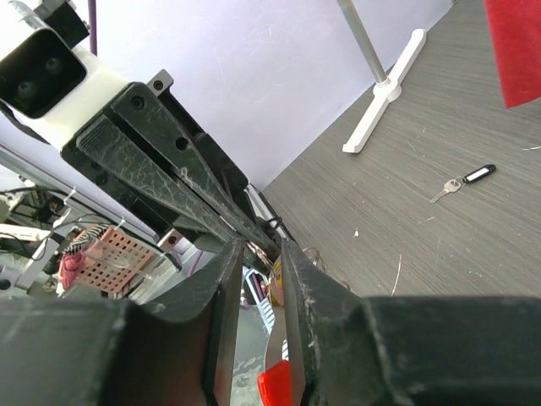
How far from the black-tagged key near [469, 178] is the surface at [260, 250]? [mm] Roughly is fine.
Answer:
476 mm
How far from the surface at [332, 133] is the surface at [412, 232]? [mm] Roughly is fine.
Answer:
371 mm
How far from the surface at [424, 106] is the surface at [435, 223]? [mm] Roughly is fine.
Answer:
285 mm
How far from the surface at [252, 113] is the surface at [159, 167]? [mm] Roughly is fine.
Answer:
665 mm
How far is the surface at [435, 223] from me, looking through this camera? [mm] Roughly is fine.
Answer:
514 mm
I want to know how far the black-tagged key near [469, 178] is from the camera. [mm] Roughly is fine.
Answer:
514 mm
